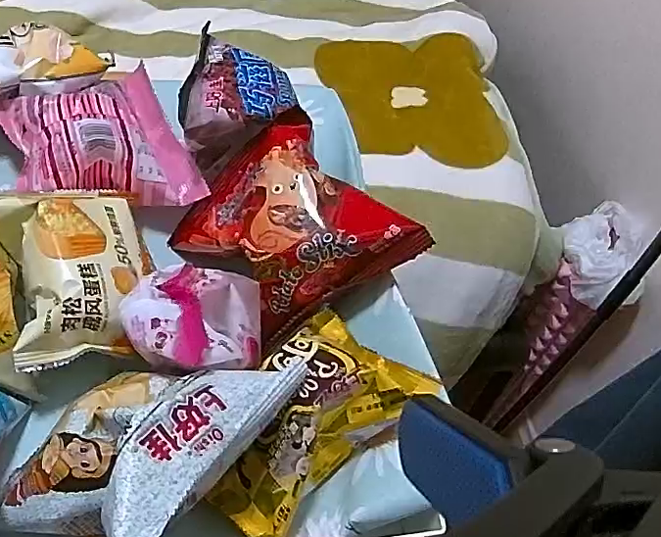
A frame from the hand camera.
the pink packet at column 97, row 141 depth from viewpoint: 402 mm
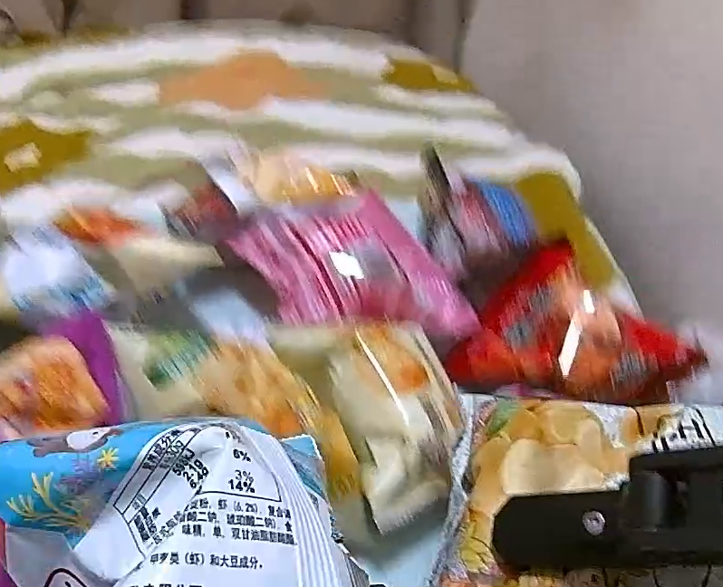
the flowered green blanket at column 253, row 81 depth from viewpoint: 1093 mm
